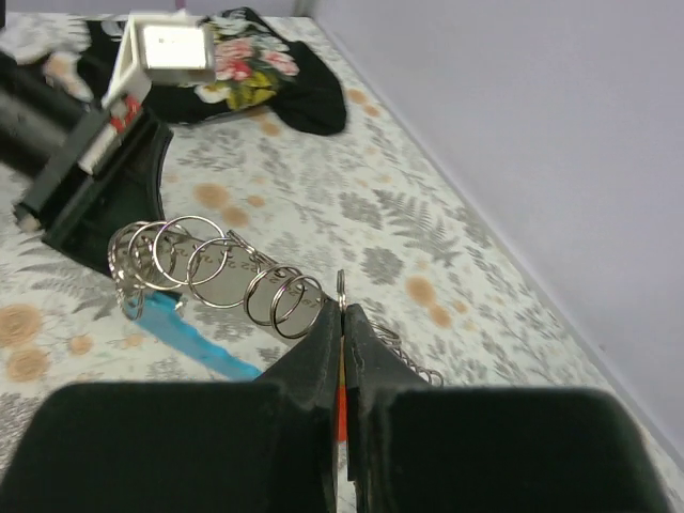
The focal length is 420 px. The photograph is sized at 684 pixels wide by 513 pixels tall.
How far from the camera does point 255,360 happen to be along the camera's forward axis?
0.420 metres

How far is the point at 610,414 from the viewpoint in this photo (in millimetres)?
33

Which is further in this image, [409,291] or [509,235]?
[509,235]

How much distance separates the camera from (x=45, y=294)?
38.6 cm

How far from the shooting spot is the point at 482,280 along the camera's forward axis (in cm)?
59.1

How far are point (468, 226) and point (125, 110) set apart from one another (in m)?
0.520

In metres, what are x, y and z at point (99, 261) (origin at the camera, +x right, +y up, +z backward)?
(-0.155, 0.000, -0.262)

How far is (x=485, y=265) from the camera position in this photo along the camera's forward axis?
0.611 metres

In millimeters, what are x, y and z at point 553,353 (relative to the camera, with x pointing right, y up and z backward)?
(280, -124, -561)

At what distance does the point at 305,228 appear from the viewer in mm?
534

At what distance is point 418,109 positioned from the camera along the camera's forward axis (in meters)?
0.721

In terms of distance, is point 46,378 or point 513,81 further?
point 513,81

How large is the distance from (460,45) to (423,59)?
74mm

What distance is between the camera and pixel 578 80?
512 mm

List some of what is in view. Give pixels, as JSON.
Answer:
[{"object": "keyring", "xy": [203, 262]}, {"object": "short chain", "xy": [412, 363]}, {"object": "blue fob", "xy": [192, 329]}]

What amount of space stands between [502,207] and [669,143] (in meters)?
0.229

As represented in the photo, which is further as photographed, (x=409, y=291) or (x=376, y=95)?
(x=376, y=95)

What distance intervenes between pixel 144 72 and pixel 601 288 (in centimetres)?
59.2
